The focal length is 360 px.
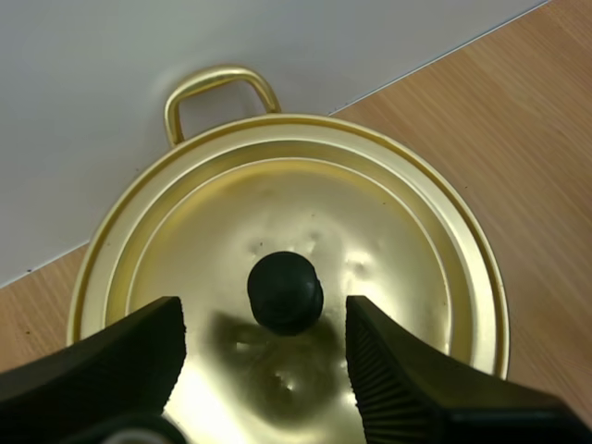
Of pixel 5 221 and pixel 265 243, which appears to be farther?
pixel 5 221

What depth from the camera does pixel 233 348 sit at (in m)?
0.139

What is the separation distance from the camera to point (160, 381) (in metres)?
0.104

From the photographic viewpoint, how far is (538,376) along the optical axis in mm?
203

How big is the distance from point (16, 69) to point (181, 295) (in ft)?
0.322

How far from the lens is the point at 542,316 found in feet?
0.700

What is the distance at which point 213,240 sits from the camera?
0.510 feet

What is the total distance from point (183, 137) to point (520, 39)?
0.909 ft

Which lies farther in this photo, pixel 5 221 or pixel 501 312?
pixel 5 221

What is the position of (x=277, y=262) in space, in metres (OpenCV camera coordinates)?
(-0.008, 0.014, 0.123)

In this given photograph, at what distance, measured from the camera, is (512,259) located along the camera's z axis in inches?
8.86

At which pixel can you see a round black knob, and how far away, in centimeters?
[285, 291], 11.9 centimeters

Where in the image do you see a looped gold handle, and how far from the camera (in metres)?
[220,91], 0.172 metres

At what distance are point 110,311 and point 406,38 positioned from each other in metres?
0.231

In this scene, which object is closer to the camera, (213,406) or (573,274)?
(213,406)

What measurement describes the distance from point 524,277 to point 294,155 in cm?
16.5

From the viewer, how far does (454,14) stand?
0.240 metres

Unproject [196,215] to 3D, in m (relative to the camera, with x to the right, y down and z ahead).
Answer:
(-0.048, -0.002, 0.162)

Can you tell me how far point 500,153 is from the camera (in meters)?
0.250
